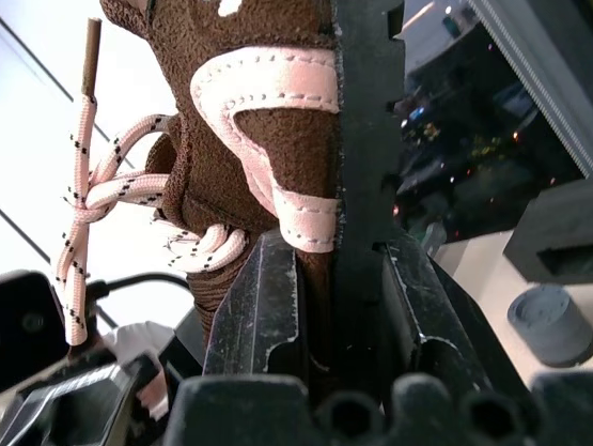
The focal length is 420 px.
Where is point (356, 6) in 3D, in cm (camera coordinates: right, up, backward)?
(0.9, 3.4, -6.5)

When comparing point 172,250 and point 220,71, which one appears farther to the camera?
point 172,250

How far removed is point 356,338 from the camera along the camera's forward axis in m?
0.083

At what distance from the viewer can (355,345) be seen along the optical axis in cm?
8.4

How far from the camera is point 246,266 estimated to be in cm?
7.7

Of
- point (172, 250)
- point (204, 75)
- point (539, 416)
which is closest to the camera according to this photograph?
point (539, 416)

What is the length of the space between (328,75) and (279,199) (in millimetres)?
22

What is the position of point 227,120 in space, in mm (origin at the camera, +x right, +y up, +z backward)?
(-12, 18, -74)

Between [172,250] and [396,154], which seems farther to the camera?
[172,250]

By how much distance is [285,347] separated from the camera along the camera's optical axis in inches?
2.37

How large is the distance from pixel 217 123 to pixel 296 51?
19 mm

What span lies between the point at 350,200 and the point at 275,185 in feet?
0.043

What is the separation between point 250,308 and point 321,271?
1.6 cm

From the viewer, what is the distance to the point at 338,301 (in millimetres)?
79

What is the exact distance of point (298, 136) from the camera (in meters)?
0.069

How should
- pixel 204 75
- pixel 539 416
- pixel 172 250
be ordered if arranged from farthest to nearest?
1. pixel 172 250
2. pixel 204 75
3. pixel 539 416

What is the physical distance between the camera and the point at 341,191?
0.072 m

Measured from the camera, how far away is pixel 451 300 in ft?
0.222

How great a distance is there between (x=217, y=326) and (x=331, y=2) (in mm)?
53

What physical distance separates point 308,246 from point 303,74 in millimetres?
29

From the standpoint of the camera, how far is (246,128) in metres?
0.072

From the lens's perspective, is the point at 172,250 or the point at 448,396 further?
the point at 172,250

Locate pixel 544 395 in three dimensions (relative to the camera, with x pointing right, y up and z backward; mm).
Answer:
(32, -23, -55)
